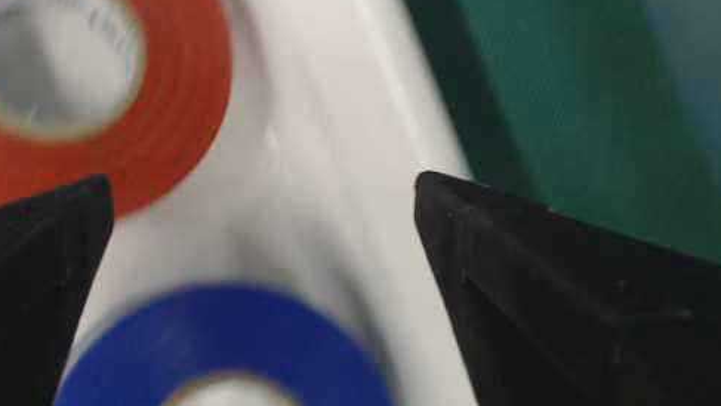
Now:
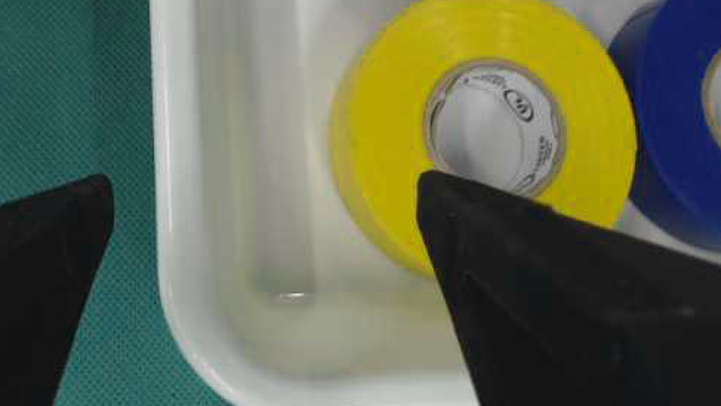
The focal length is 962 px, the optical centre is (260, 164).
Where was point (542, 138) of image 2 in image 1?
out of view
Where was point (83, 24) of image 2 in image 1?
out of view
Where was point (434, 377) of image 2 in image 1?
out of view
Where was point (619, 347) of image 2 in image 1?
on the gripper
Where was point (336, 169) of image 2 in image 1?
out of view
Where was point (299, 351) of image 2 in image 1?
out of view
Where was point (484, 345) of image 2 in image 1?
on the gripper
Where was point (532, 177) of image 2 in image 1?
out of view
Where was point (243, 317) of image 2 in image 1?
out of view
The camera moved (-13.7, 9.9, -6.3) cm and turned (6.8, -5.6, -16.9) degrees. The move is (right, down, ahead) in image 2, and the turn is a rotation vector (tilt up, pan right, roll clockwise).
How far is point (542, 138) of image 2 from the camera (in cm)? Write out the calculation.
Same point in image 1: out of view, so can't triangulate
Estimated depth ≈ 24.2 cm
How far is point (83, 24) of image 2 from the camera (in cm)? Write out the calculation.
Same point in image 1: out of view, so can't triangulate
Estimated depth ≈ 24.0 cm
